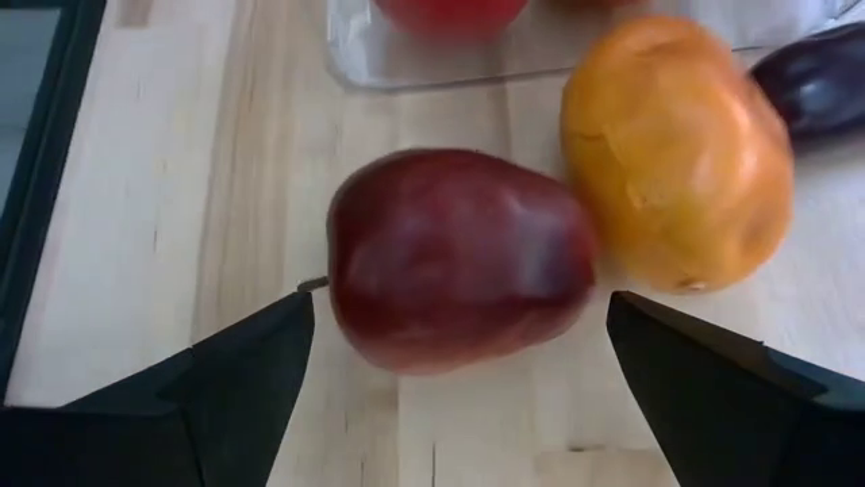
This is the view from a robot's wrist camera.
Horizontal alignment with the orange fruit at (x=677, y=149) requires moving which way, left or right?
Right, that's it.

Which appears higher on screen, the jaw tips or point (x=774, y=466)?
In the camera image, the jaw tips appear higher than point (x=774, y=466).

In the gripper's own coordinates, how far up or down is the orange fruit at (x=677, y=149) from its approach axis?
Move the gripper 3.8 cm up.

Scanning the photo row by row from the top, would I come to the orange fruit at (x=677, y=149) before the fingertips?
Yes.

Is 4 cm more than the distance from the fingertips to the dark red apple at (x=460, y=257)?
yes

